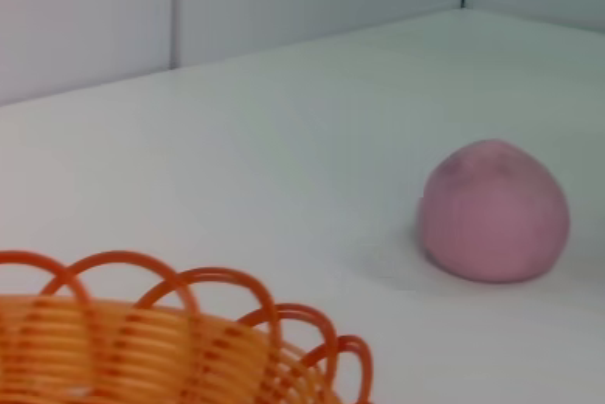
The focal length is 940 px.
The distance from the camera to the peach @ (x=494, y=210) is 36.1cm.
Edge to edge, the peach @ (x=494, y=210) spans 6.0cm.
